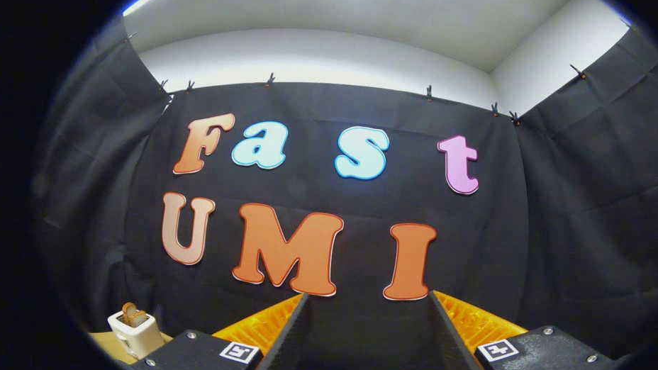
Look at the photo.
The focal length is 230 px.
[request] What's the z-distance of point (545, 212) from the camera?
[reply] 0.609 m.
[request] How far off is point (208, 135) from whoever took this picture?
[reply] 0.938 m.
[request] checking depth order, point (259, 165) or point (442, 221) nearer the camera?
[reply] Point (442, 221).
[request] Estimate the distance that separates point (208, 135) and point (442, 221).
[reply] 1.061 m.
[request] Check: point (253, 193) nearer than 0.53 m to camera? Write 1 for yes and 0 for no.
[reply] 0
